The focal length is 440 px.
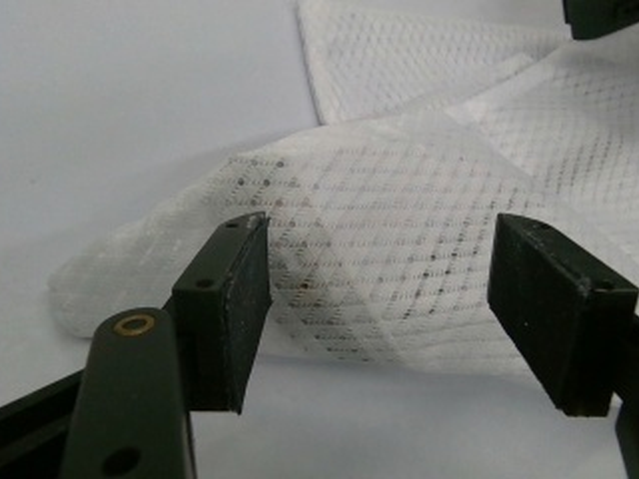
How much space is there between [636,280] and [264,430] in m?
0.189

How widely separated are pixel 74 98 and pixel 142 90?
25mm

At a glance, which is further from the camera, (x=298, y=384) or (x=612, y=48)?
(x=612, y=48)

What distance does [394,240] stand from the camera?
0.180 meters

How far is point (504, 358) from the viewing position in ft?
0.556

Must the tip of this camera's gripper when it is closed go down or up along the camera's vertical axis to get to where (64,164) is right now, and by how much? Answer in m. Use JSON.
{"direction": "up", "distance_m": 0.029}

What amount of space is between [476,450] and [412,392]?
3.1cm

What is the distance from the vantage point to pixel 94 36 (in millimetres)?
185

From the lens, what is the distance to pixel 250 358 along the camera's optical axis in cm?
8.9

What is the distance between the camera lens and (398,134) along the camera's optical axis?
0.661 ft

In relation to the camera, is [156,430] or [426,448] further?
[426,448]

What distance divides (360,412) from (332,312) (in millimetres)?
37

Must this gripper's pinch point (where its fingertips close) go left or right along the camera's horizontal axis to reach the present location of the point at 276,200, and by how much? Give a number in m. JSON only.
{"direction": "left", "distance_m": 0.031}

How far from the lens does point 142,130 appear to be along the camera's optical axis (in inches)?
6.84

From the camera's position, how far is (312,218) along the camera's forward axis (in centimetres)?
17.3

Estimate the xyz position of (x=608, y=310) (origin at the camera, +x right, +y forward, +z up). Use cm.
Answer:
(4.8, 7.0, -1.2)

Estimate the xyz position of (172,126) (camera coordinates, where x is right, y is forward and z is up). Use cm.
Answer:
(-5.9, 17.7, 4.6)

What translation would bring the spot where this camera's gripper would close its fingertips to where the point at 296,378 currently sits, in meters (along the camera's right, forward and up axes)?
(-0.023, 0.041, -0.047)

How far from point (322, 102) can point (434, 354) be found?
121 mm

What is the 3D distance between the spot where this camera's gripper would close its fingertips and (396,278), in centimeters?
6.5

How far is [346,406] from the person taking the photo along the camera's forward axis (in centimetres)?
15.2

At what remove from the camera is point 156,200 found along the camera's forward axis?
0.536 feet

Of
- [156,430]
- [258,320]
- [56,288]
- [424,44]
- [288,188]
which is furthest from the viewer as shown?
[424,44]

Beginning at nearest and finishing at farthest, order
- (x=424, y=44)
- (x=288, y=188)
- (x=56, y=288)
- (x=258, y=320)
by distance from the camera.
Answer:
(x=258, y=320), (x=56, y=288), (x=288, y=188), (x=424, y=44)

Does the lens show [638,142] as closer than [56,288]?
No

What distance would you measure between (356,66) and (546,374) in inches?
6.90

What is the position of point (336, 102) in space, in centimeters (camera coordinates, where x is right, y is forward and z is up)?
(0.8, 20.2, 6.4)
